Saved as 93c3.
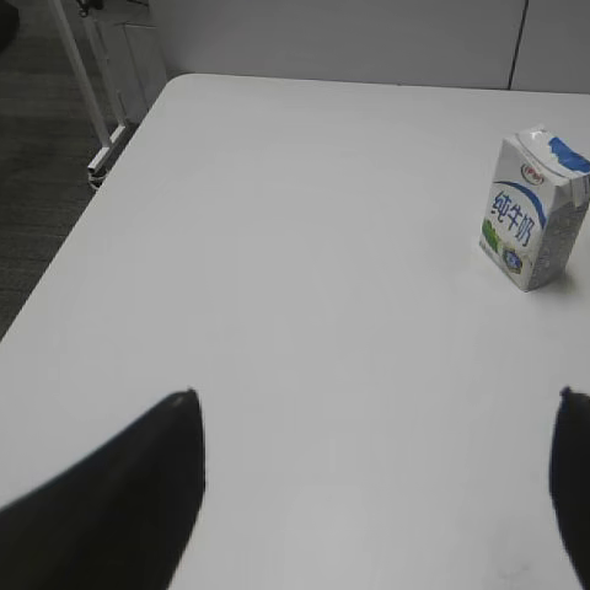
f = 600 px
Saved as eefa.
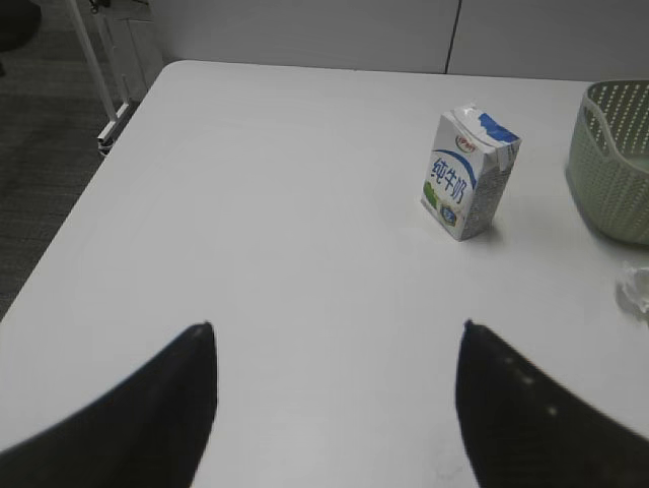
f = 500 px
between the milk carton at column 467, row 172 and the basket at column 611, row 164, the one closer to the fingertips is the milk carton.
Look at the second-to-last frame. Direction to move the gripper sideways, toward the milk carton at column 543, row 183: right.
